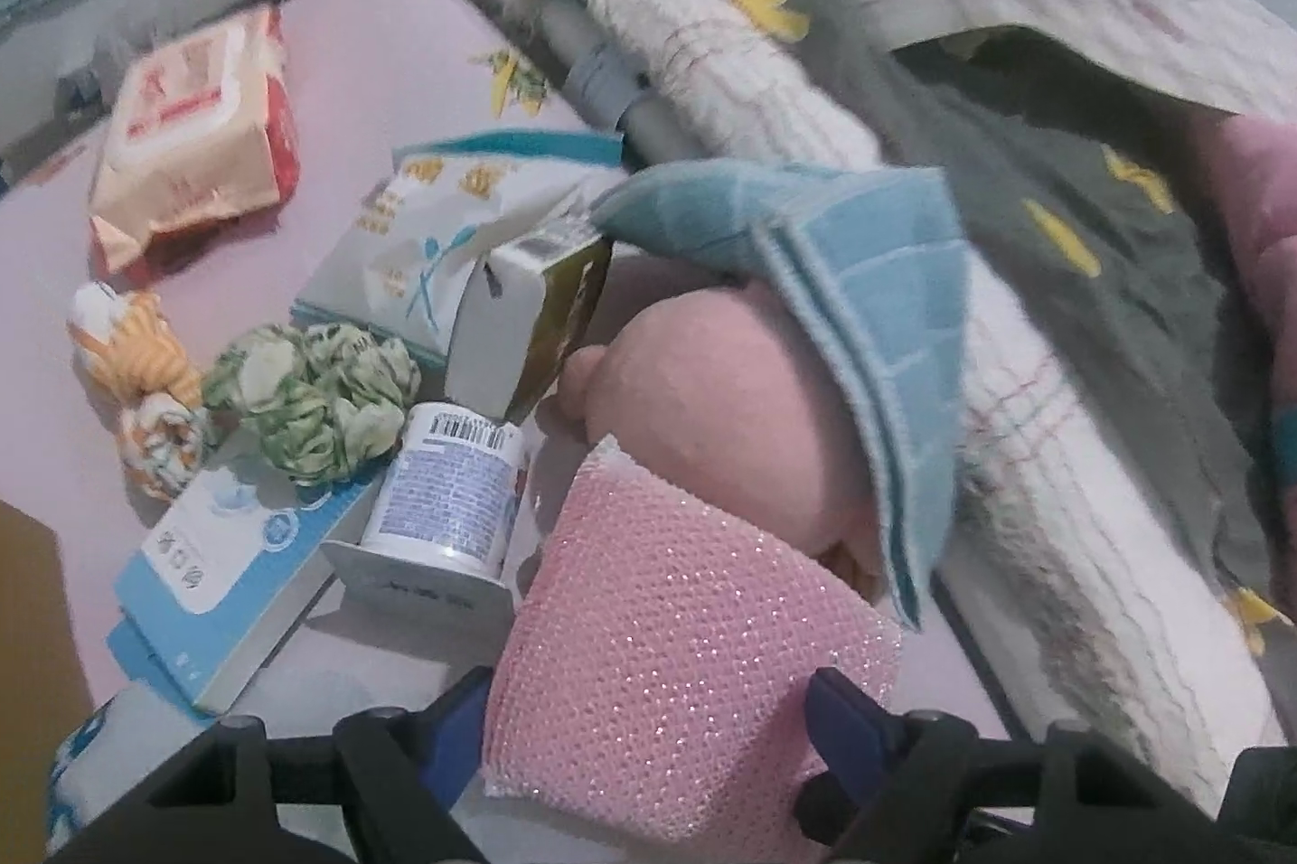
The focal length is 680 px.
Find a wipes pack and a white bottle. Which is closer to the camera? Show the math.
Wipes pack: pixel (199, 134), depth ≈ 23.0 cm
White bottle: pixel (452, 495), depth ≈ 19.8 cm
Compare the depths: 19.8 < 23.0
Closer to the camera: white bottle
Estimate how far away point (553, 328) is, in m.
0.216
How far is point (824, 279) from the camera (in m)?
0.179
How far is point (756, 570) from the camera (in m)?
0.147
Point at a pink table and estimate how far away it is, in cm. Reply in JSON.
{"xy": [361, 89], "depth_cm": 29.8}
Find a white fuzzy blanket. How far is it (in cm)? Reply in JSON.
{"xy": [1057, 450], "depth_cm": 24.0}
